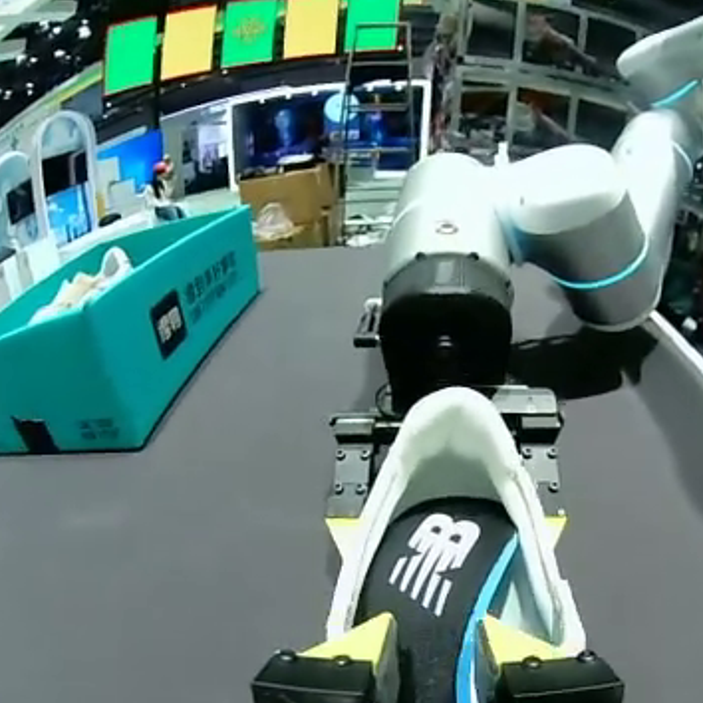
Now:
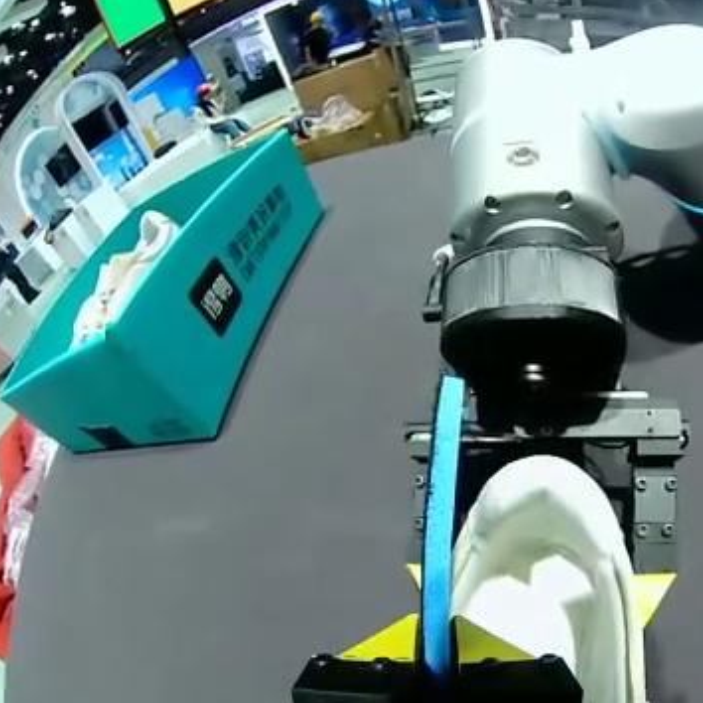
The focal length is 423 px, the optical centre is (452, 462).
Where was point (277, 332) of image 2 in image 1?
[209, 374]
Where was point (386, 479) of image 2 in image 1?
[301, 486]
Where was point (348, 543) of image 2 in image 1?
[262, 534]
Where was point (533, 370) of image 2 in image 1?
[445, 339]
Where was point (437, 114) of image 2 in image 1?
[359, 239]
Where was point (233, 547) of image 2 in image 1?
[147, 538]
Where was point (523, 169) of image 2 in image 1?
[446, 237]
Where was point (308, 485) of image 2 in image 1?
[228, 489]
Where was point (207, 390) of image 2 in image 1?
[144, 402]
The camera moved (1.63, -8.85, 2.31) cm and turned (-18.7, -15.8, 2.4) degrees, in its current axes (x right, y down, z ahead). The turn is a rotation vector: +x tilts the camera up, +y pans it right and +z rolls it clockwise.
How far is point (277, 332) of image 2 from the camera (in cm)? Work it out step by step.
Same point in image 1: (209, 374)
Lens distortion: too large to triangulate
Estimated depth ≈ 37.2 cm
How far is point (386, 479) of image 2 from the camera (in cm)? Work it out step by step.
Same point in image 1: (301, 486)
Lens distortion: small
Without the rotation = (301, 486) rotated by (18.7, 15.8, -2.4) degrees = (420, 351)
Shift in y = 351 − 479 = -128 px
Pixels from centre = 351 − 462 = -111 px
Depth = (focal length × move down − pixels from centre × move ahead) ÷ shift = (423 × (-8.85) − (-111) × 2.31) ÷ (-128) = (-3743.55 − (-256.41)) ÷ (-128) = -3487.14 ÷ (-128) = 27.2 cm
